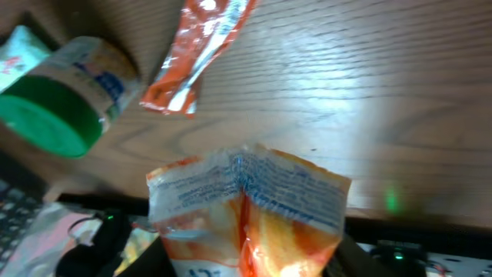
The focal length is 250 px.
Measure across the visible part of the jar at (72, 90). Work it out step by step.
Real span ≈ 9.9 cm
Edges: (28, 140), (112, 46)
Span in pixels = √((112 - 28)² + (140 - 46)²) = 126 px
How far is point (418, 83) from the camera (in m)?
0.172
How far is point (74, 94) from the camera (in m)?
0.174
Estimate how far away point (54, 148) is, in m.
0.196
